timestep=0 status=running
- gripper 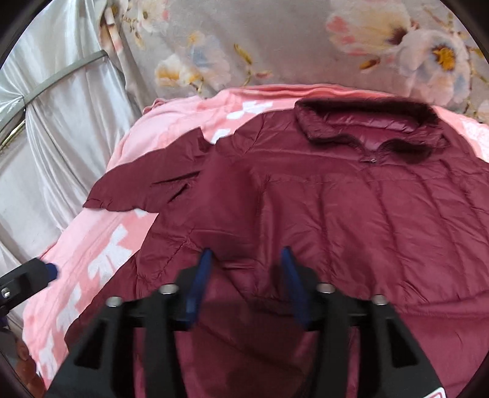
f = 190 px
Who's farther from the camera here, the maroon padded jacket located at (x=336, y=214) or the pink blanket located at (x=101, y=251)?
The pink blanket

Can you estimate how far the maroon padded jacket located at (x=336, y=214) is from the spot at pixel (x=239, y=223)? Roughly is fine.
10cm

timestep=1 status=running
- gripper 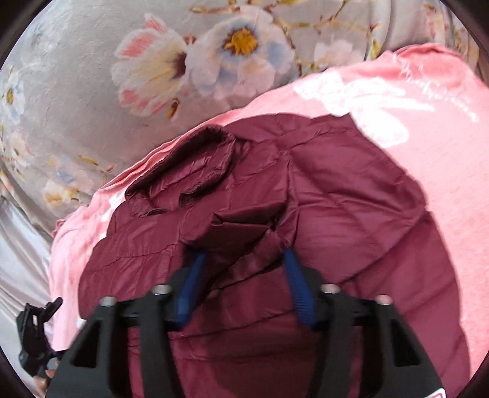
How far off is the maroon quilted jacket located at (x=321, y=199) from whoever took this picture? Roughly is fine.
15cm

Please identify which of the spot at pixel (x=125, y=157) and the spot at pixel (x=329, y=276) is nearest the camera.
The spot at pixel (x=329, y=276)

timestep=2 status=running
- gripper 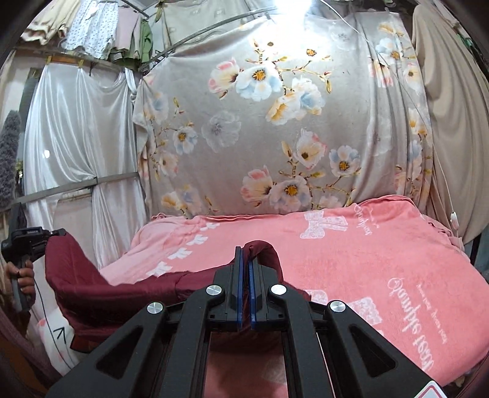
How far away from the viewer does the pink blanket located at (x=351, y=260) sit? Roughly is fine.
51cm

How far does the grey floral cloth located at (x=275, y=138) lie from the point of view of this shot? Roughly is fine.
86cm

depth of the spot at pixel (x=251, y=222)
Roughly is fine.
102cm

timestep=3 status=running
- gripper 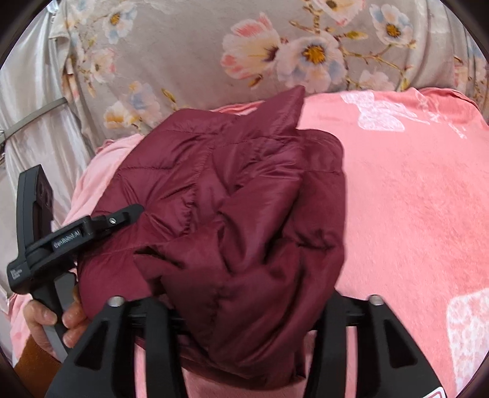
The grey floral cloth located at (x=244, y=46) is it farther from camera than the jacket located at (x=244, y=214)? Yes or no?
Yes

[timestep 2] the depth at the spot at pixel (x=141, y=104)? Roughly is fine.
93cm

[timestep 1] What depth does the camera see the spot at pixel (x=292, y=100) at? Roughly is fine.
31cm

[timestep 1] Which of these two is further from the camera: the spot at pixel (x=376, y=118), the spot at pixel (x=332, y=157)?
The spot at pixel (x=376, y=118)

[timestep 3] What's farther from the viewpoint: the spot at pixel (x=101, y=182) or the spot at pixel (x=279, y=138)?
The spot at pixel (x=101, y=182)

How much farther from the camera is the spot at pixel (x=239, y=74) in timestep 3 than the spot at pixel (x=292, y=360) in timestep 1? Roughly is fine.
36cm

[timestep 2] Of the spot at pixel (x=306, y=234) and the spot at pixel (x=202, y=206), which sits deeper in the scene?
The spot at pixel (x=202, y=206)

